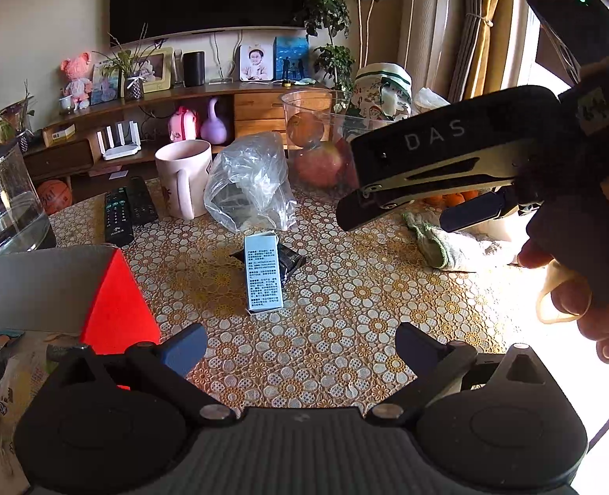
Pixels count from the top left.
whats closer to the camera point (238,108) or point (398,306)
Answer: point (398,306)
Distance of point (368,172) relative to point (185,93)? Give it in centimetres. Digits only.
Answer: 157.2
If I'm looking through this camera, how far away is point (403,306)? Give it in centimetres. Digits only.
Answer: 29.9
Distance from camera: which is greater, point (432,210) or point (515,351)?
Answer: point (432,210)
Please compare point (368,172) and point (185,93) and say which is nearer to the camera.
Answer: point (368,172)
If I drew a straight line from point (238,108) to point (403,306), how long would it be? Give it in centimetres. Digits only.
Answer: 135.5
